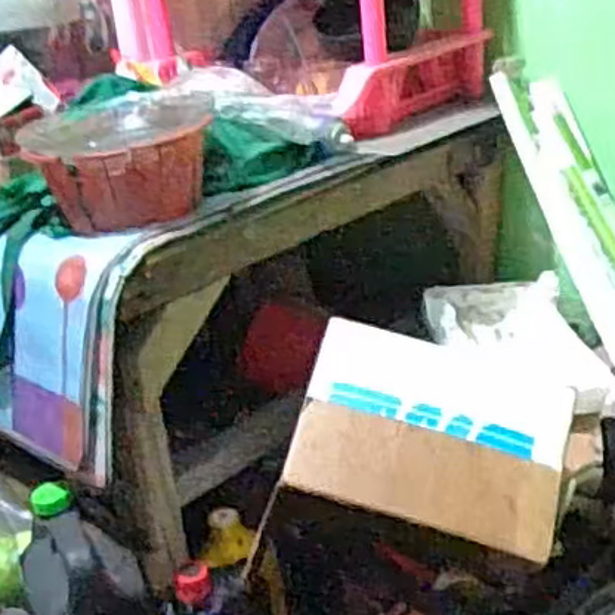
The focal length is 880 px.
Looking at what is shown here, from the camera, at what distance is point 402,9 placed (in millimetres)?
1120

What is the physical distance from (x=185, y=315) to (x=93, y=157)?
0.644 ft

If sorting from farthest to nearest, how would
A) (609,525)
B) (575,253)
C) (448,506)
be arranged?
(575,253) > (609,525) > (448,506)

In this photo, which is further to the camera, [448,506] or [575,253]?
[575,253]

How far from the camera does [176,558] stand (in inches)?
39.34

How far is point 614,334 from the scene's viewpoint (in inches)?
44.96

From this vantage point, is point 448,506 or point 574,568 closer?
point 448,506

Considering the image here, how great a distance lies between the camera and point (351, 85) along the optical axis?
107.8 centimetres

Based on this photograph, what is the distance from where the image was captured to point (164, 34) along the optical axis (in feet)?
4.401

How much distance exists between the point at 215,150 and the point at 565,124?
0.489 m

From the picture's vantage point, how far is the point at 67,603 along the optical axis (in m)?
0.870

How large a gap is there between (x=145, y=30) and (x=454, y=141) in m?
0.499

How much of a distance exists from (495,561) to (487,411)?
204 mm

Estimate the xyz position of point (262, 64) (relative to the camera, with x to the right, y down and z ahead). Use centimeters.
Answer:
(-6.4, -34.6, 124.3)

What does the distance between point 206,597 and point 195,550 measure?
8.5 cm

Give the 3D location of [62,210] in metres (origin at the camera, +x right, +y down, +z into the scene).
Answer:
(-0.256, -0.101, 0.912)

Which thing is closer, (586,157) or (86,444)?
(86,444)

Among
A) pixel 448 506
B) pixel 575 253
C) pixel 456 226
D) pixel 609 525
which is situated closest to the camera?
pixel 448 506

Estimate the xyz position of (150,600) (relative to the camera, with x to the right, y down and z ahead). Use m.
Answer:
(-0.170, 0.316, 0.941)

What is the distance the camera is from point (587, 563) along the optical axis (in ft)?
3.158

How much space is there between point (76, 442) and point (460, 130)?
0.671 metres

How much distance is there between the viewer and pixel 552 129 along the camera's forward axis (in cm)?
115.9

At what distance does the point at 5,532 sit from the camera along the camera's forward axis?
3.109ft
